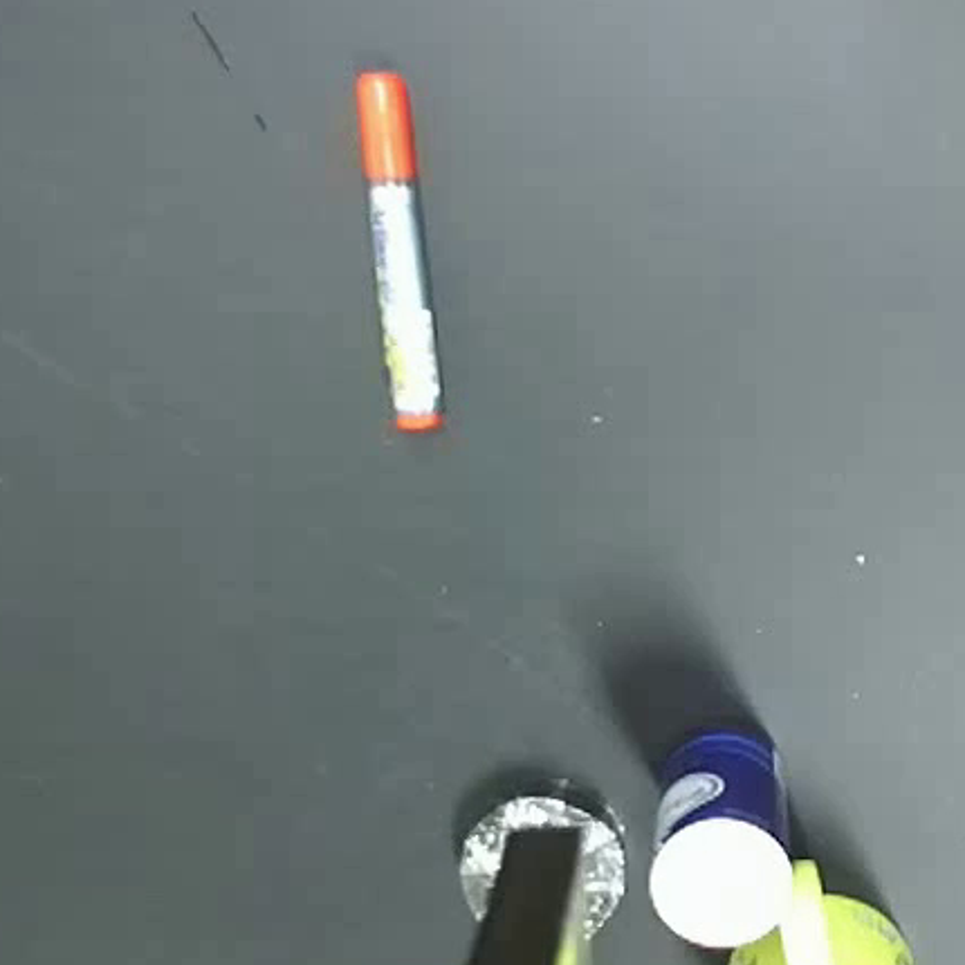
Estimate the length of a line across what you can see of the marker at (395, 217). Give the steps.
Real span ≈ 13.2 cm
Opposite edges: (379, 73), (419, 432)
Span in the image = √((419 - 379)² + (432 - 73)²) = 361 px
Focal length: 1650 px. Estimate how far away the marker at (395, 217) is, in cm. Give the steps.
Distance = focal length · real span / span in the image = 1650 · 13.2 / 361 = 60.3 cm
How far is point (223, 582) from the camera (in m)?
0.684
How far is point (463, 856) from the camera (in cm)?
72.9
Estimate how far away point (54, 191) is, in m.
0.627
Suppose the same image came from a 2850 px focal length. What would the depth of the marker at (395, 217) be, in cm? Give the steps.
Distance = focal length · real span / span in the image = 2850 · 13.2 / 361 = 104.2 cm
